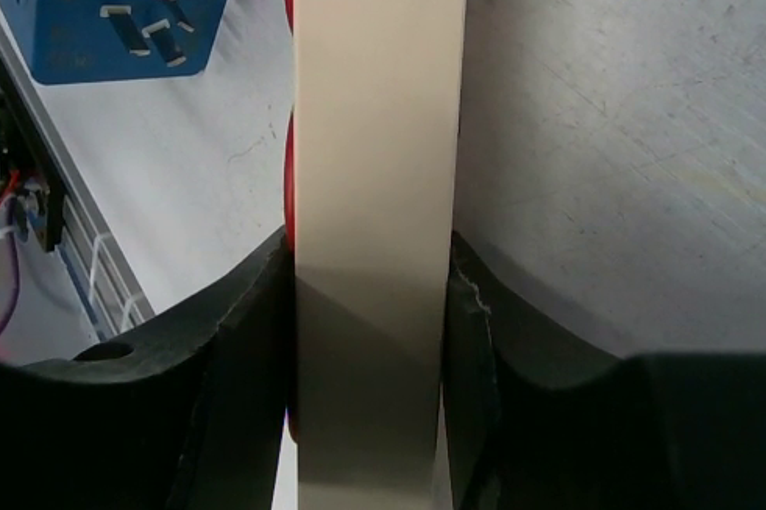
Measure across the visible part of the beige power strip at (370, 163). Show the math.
Real size: about 2.7 cm
Edge pixels: (295, 163), (454, 163)
Size in pixels = 454 - 295 = 159 px
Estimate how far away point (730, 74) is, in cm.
10.1
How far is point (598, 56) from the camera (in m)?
0.117
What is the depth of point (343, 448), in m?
0.121
